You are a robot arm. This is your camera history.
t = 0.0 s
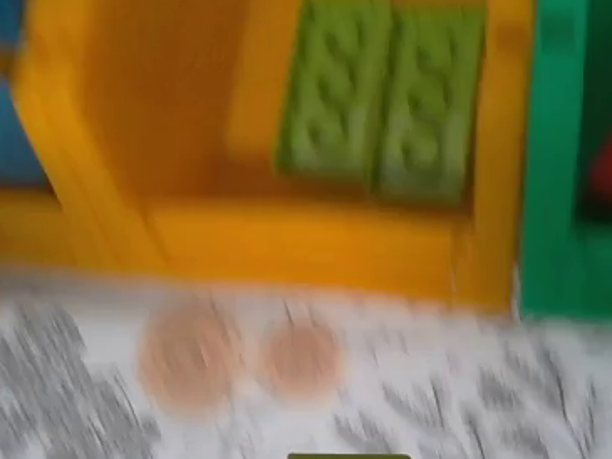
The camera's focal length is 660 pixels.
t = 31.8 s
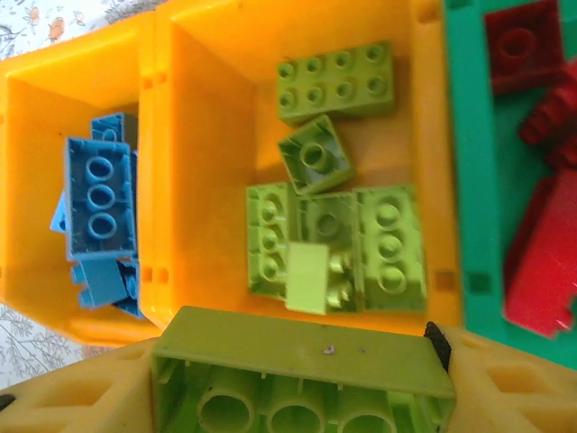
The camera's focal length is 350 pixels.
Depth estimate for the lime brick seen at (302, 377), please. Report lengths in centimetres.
6.9
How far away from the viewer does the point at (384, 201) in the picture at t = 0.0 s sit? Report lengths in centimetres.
21.5
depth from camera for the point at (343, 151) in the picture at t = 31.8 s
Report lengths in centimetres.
17.9
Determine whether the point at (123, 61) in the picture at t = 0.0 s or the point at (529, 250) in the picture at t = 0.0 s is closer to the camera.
point at (529, 250) in the picture at t = 0.0 s
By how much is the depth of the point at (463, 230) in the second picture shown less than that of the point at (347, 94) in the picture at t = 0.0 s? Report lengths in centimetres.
11.4
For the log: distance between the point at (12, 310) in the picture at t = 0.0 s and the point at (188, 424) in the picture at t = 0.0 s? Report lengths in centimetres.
9.0
